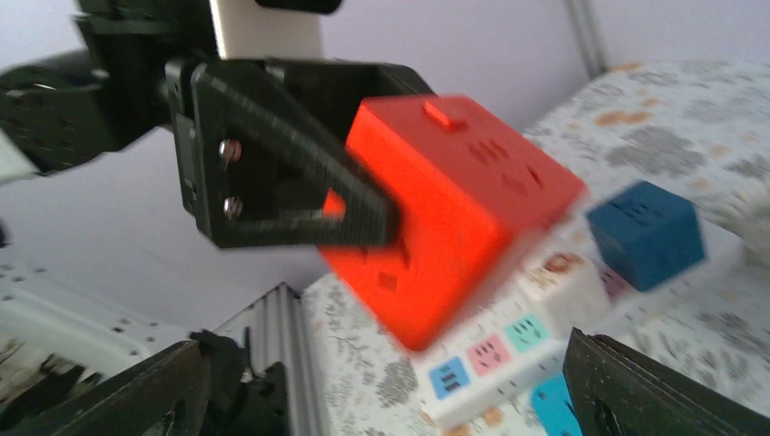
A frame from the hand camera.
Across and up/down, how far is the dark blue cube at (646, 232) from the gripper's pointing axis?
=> Right by 19.1 centimeters, down by 6.2 centimeters
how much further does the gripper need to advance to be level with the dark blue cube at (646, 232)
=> 19.5 centimeters
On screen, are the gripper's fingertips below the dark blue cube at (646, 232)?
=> Yes
